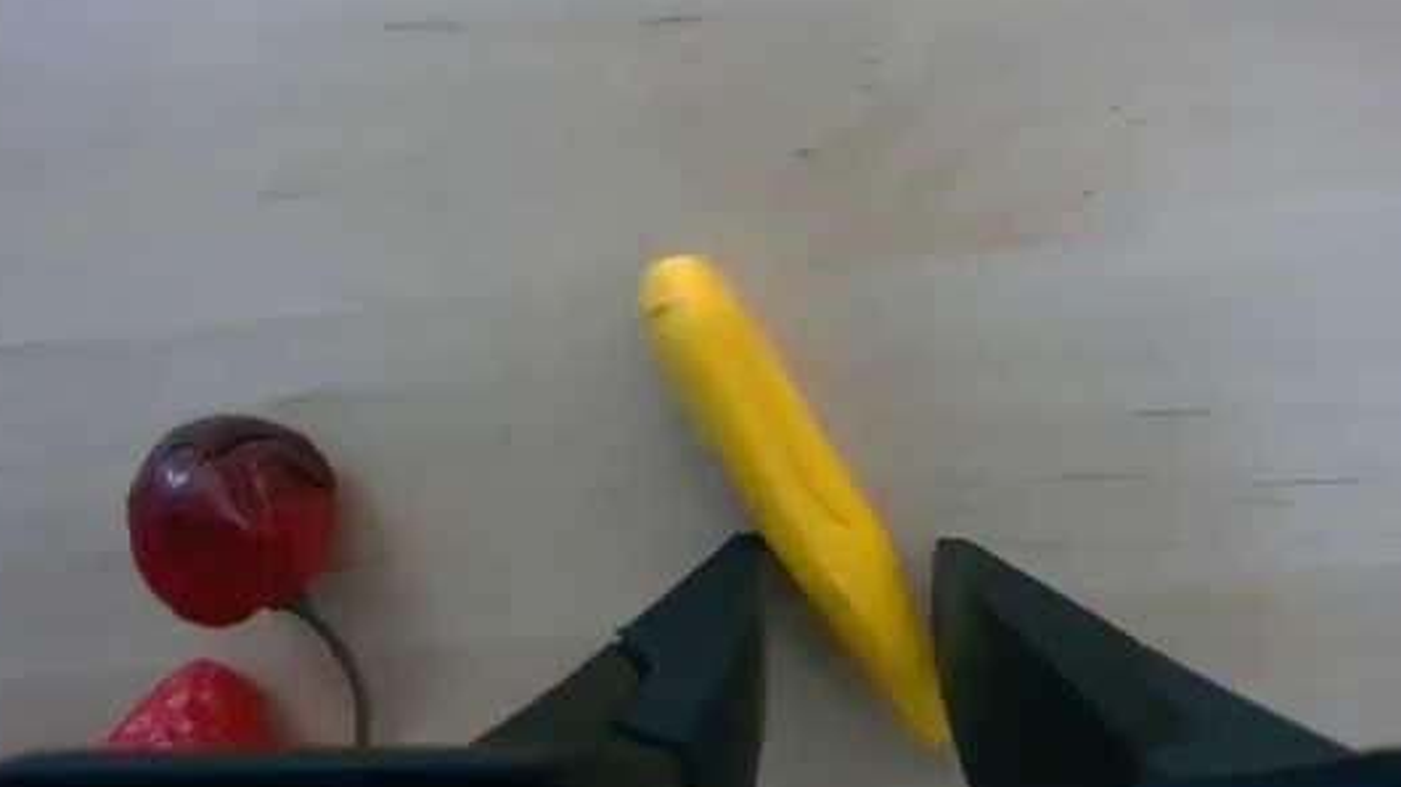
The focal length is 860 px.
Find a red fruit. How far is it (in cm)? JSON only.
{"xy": [231, 491], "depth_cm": 9.2}
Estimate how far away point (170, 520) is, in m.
0.091
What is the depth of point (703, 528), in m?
0.108
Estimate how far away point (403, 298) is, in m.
0.107
